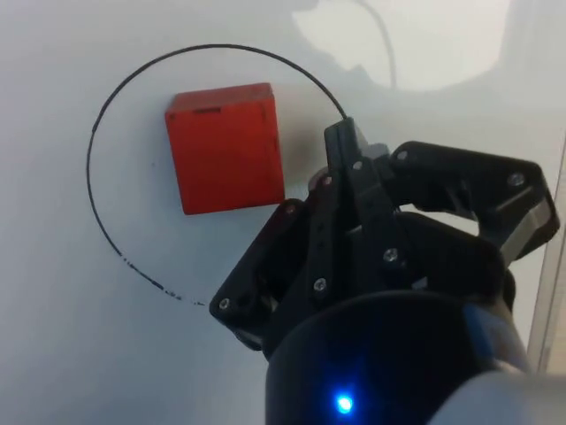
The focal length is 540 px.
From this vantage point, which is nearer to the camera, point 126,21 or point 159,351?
point 126,21

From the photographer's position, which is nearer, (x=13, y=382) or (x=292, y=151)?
(x=292, y=151)

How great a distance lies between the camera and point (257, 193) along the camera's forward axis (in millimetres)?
252

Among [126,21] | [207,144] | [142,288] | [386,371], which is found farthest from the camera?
[142,288]

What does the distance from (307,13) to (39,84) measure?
14.0 centimetres

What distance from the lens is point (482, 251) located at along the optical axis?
0.135 m

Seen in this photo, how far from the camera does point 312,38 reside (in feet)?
0.902

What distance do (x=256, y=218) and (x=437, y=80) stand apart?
0.125m

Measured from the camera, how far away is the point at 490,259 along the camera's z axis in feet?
0.434

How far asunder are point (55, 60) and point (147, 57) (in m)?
0.045

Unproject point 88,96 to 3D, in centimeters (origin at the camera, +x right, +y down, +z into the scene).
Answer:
(-10.1, -6.5, 27.9)

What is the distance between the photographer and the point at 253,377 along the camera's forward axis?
363mm

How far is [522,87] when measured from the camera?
11.58 inches

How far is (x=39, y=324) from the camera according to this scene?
333mm

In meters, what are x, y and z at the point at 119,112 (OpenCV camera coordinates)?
(-0.086, -0.057, 0.283)

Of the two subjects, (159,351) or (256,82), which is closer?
(256,82)

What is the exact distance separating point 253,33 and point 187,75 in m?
0.040

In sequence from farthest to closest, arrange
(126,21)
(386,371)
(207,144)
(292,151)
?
1. (292,151)
2. (126,21)
3. (207,144)
4. (386,371)

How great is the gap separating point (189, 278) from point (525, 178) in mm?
218

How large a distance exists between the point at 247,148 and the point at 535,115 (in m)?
0.169

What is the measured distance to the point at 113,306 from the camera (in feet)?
1.088

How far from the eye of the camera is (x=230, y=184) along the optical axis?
25.0 cm

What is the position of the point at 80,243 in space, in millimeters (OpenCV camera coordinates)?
(-118, 13, 313)
